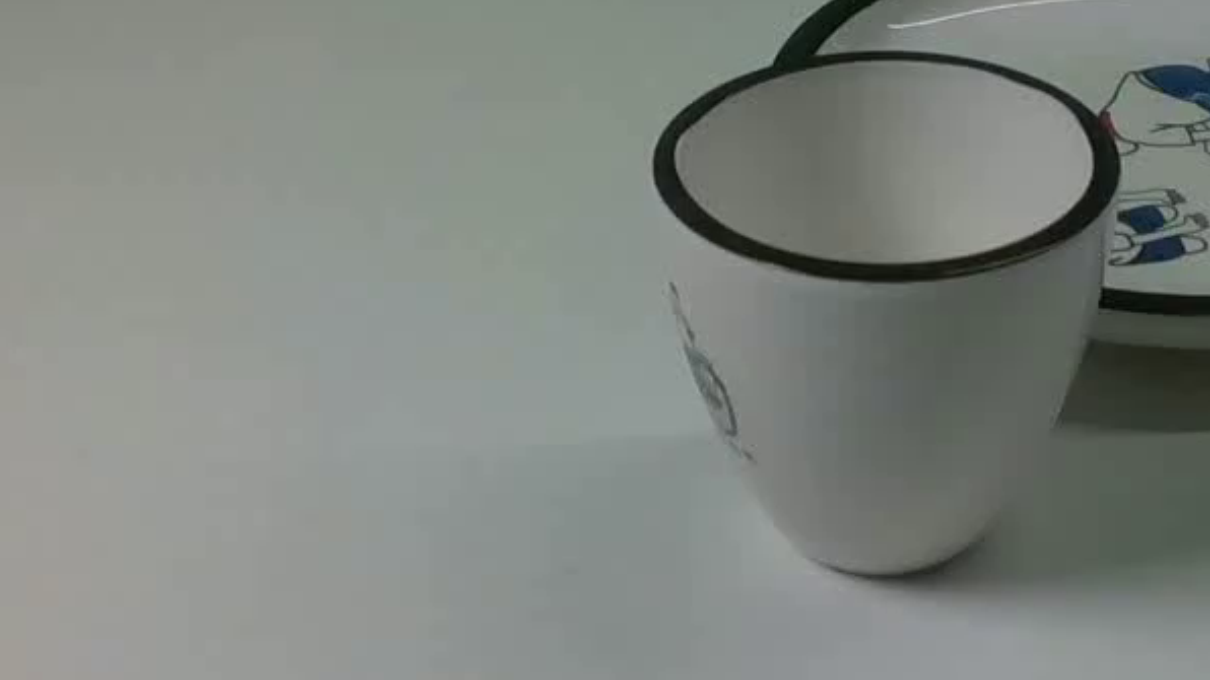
**Question:** Quick check: width of the cup seen at (888, 183)?
**Answer:** 69 mm, roughly.

**Question:** Checking: how far is the cup seen at (888, 183) from my camera right now?
**Answer:** 341 mm or so.

